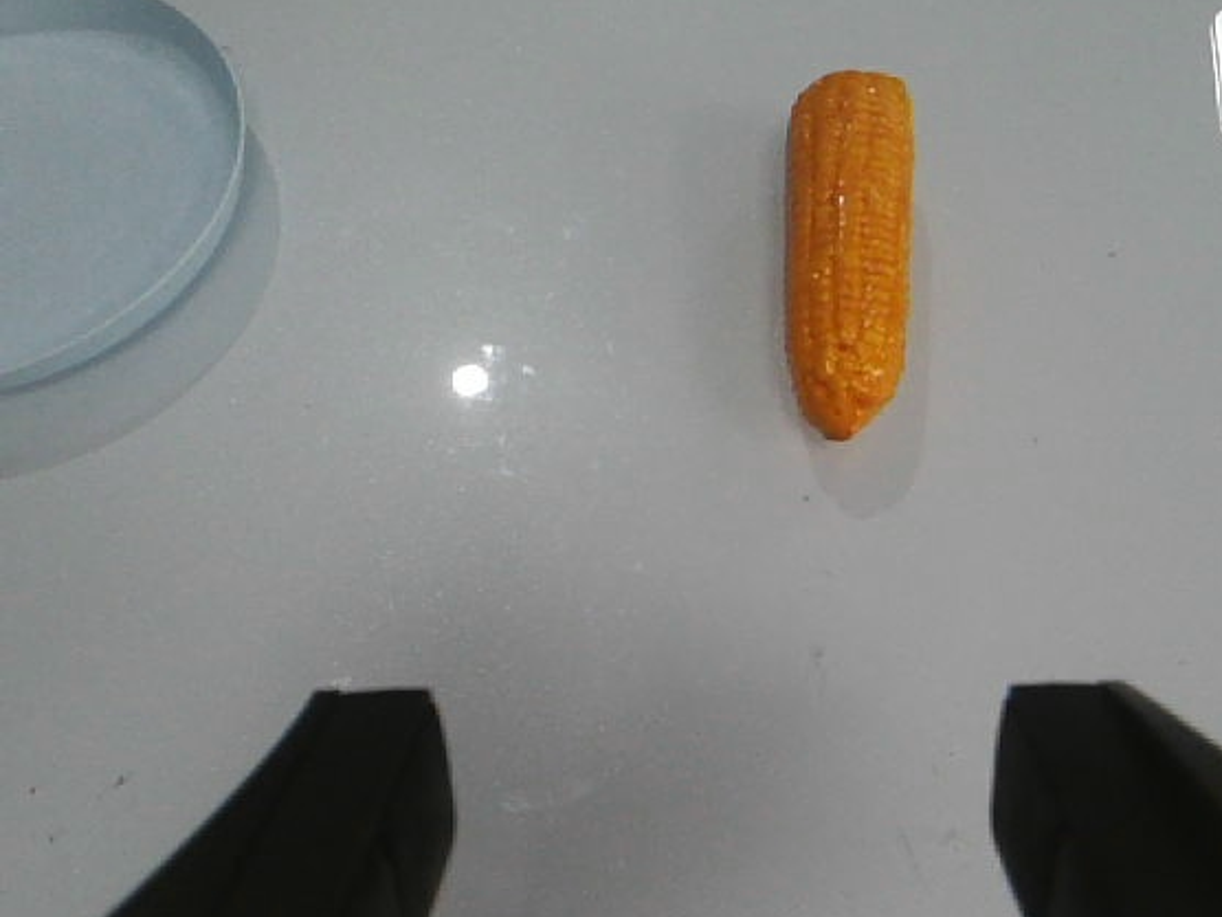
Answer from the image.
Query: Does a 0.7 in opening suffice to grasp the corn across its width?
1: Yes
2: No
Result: 2
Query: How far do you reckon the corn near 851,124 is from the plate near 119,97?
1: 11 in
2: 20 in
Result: 1
